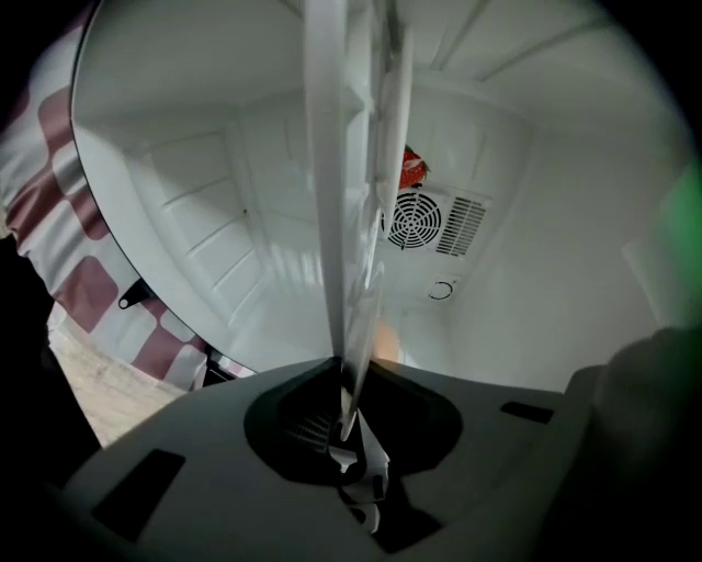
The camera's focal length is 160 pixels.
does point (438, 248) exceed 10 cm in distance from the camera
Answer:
Yes.
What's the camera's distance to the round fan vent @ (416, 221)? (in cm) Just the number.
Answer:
19.7
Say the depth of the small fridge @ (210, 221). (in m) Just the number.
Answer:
0.165
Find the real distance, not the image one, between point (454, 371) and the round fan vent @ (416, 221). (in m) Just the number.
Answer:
0.236
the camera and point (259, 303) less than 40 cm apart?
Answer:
Yes.
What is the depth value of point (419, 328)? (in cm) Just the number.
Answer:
27.4
